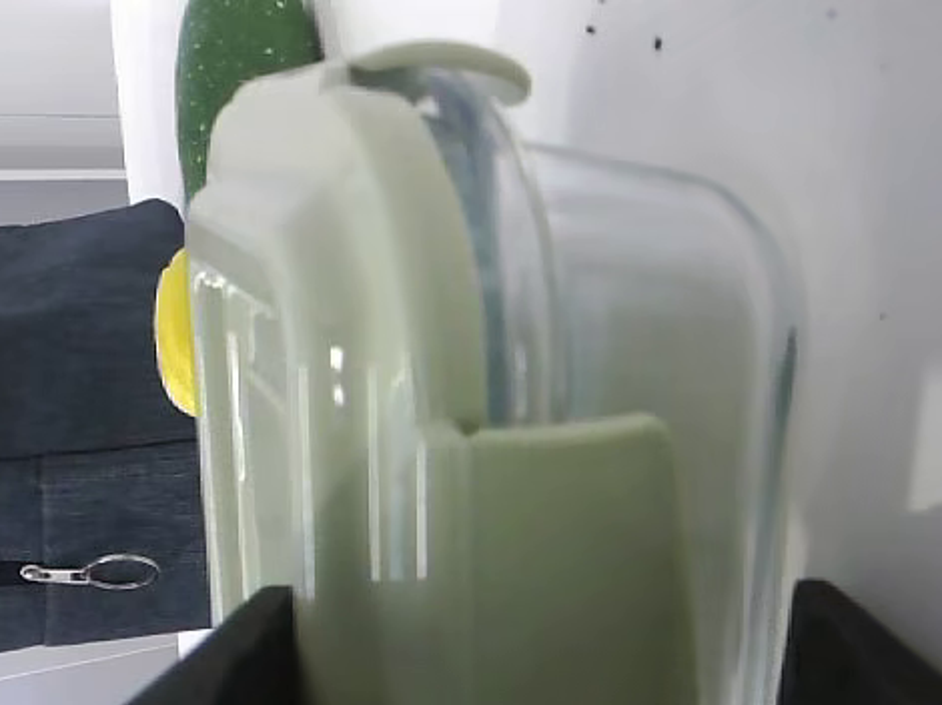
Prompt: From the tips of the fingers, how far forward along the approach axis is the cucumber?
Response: Approximately 0.198 meters.

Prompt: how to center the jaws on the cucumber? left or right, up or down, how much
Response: 0.080 meters left and 0.061 meters up, then it's aligned.

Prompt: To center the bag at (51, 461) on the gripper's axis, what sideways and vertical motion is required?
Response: The alignment correction needed for the bag at (51, 461) in the gripper frame is 0.188 meters left and 0.096 meters down.

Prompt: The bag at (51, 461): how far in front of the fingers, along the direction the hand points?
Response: Around 0.260 meters to go.

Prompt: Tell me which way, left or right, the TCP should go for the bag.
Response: Going by the photo, left.

